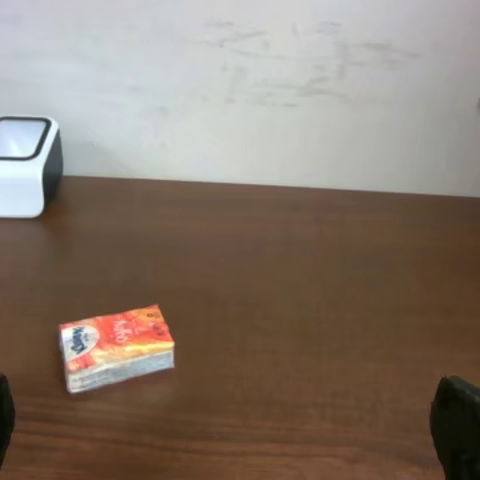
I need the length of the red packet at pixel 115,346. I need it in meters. 0.072 m.
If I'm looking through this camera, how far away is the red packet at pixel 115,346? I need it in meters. 0.298 m.
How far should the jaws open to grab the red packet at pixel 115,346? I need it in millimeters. 48 mm.
